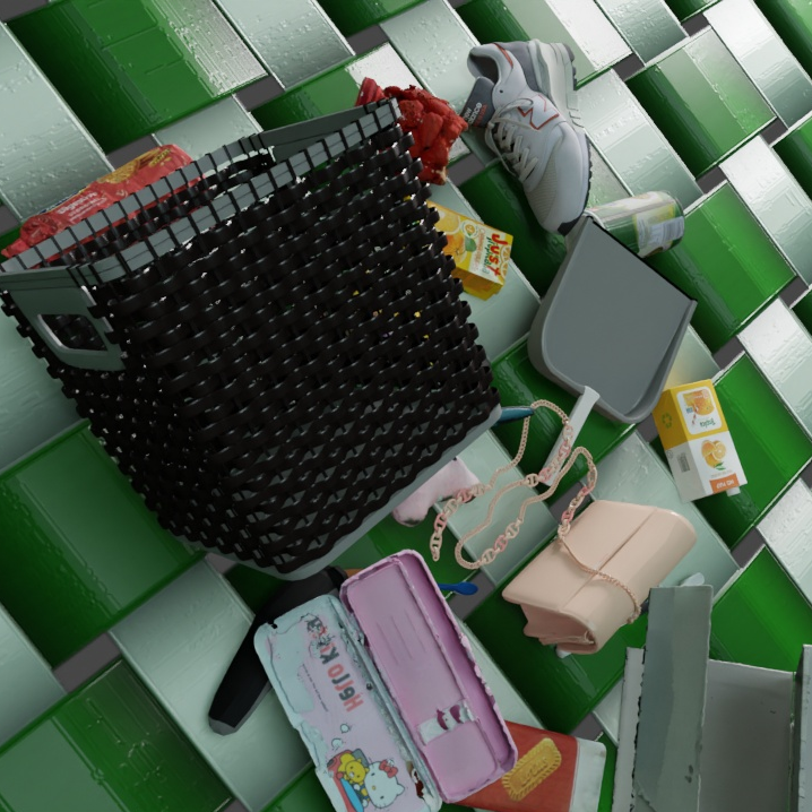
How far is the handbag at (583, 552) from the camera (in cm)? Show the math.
Edges: (600, 395), (458, 564)
Actual span across the line of sight ≈ 19.6 cm
Span in the image = √((600 - 458)² + (564 - 395)²) = 221 px
Focal length ≈ 1040 px
Depth = focal length × actual span / span in the image = 1040 × 19.6 / 221 = 92.2 cm
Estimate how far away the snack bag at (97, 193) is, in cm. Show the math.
Edges: (2, 252), (187, 154)
Actual span across the line of sight ≈ 17.4 cm
Span in the image = √((187 - 2)² + (252 - 154)²) = 209 px
Depth = focal length × actual span / span in the image = 1040 × 17.4 / 209 = 86.6 cm
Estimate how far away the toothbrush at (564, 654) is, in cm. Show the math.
Edges: (556, 654), (704, 575)
Actual span across the line of sight ≈ 16.3 cm
Span in the image = √((704 - 556)² + (654 - 575)²) = 168 px
Depth = focal length × actual span / span in the image = 1040 × 16.3 / 168 = 100.9 cm
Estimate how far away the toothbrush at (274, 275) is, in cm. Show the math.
Edges: (213, 269), (322, 268)
Actual span across the line of sight ≈ 9.9 cm
Span in the image = √((322 - 213)² + (269 - 268)²) = 109 px
Depth = focal length × actual span / span in the image = 1040 × 9.9 / 109 = 94.5 cm
